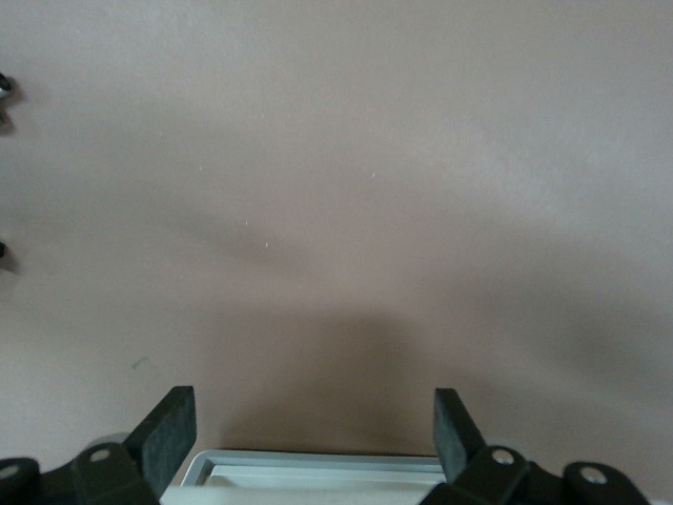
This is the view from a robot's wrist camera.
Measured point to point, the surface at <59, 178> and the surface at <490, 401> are 44.4 cm apart.
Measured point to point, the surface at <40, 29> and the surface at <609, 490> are 44.6 cm apart.
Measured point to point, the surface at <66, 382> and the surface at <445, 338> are 37.3 cm apart.
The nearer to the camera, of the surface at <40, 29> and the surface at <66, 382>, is the surface at <40, 29>.
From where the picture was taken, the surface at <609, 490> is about 9.1 cm away.
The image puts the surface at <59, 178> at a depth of 35.3 cm.
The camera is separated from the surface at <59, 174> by 35.2 cm.
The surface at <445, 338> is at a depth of 37.6 cm.
